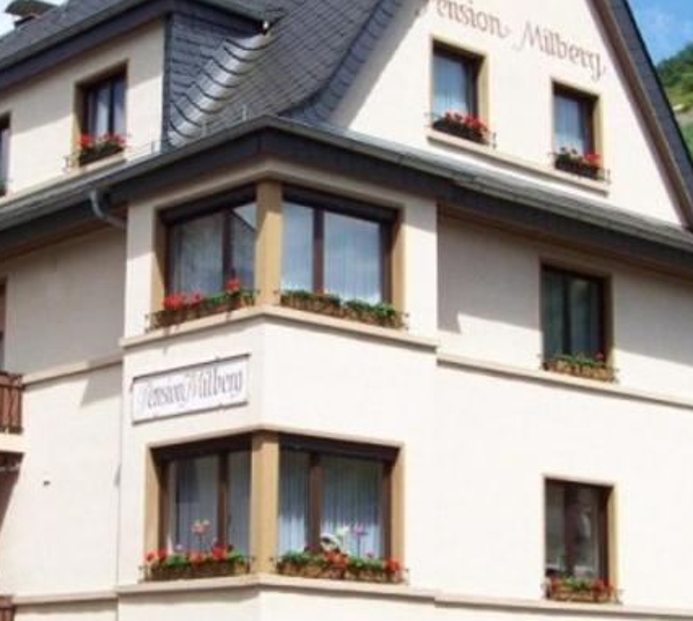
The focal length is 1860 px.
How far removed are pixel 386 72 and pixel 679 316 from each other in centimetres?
627

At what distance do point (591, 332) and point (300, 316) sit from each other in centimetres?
606

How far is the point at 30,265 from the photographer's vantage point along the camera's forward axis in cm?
2605

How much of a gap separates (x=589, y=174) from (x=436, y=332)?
4725 millimetres

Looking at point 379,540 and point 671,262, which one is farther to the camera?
point 671,262

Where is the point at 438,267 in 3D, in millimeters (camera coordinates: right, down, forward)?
(1182, -554, 23832)

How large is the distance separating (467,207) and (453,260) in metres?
0.77

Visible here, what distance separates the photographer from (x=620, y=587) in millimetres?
25209

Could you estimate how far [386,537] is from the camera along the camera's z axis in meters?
22.2

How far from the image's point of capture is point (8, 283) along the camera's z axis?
26.4 metres

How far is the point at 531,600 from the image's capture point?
940 inches

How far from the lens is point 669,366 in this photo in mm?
26816

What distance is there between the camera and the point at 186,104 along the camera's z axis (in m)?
24.4

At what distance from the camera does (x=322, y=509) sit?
854 inches

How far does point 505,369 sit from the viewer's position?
24.2 meters

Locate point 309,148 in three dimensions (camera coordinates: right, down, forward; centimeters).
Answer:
(-43, -190, 2176)

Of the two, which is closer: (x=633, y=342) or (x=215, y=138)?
(x=215, y=138)

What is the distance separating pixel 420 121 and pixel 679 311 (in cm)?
546

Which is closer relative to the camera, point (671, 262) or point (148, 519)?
point (148, 519)

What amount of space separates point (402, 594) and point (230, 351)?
3.51 meters

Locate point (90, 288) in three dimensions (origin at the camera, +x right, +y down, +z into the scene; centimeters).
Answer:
(-340, -29, 2481)
